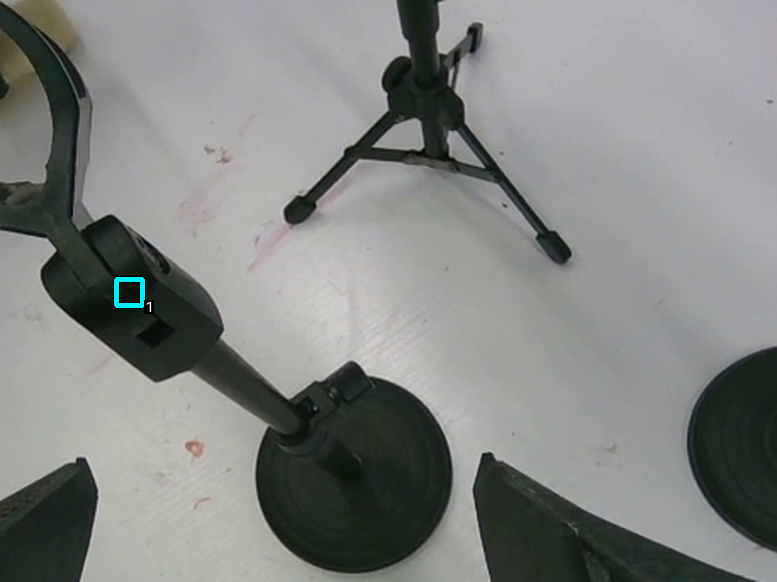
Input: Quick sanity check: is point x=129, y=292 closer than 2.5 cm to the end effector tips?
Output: No
